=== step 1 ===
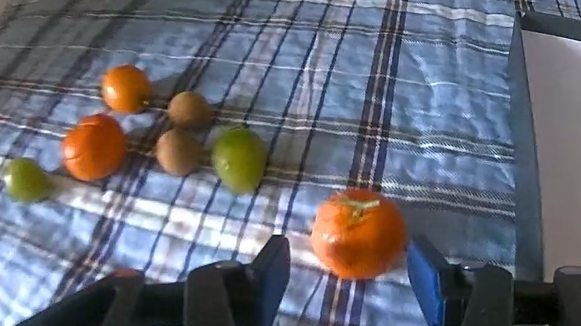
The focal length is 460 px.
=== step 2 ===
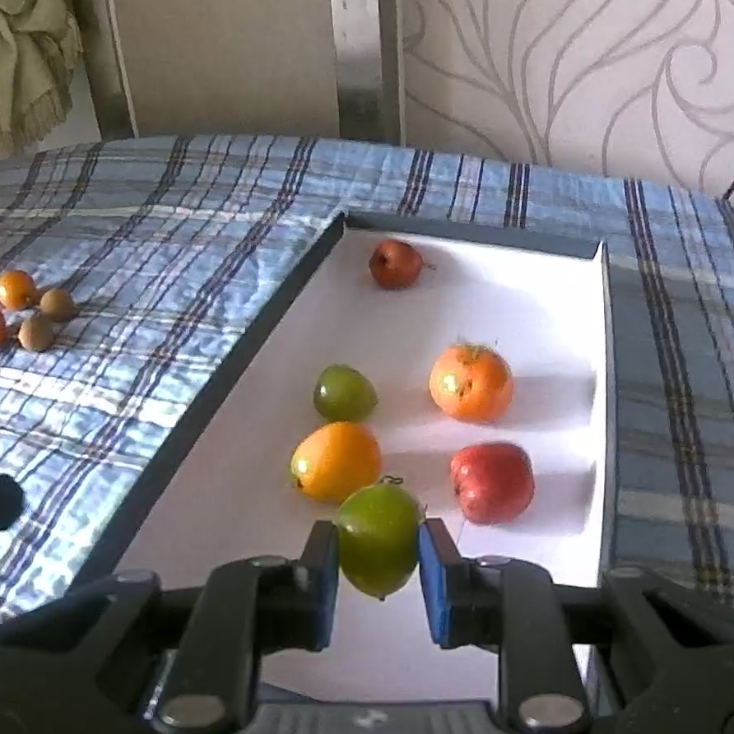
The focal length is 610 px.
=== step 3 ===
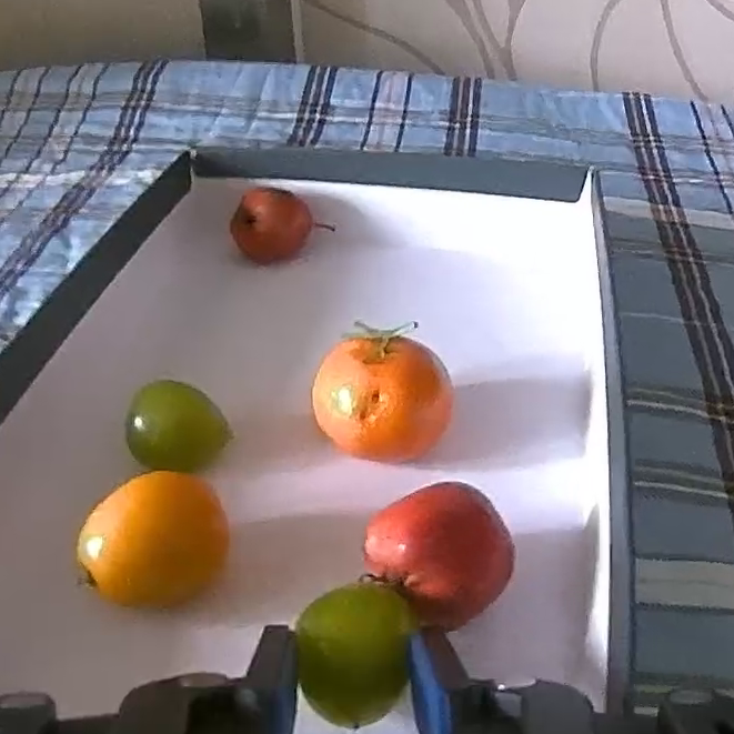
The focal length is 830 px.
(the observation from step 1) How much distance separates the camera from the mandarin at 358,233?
7.0 inches.
